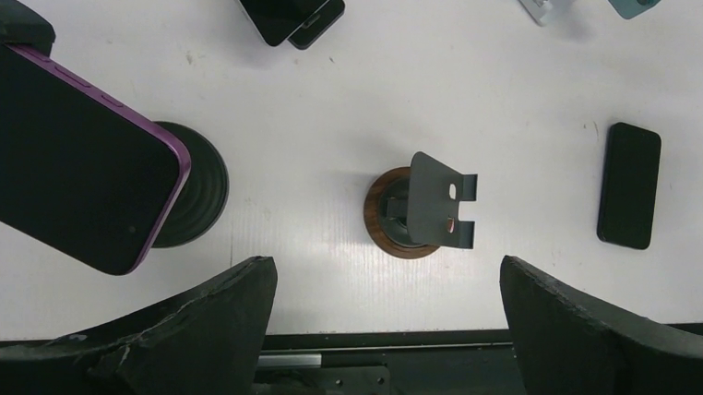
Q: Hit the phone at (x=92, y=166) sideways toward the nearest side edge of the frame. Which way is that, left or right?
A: left
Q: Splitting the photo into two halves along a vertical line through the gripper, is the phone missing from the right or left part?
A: right
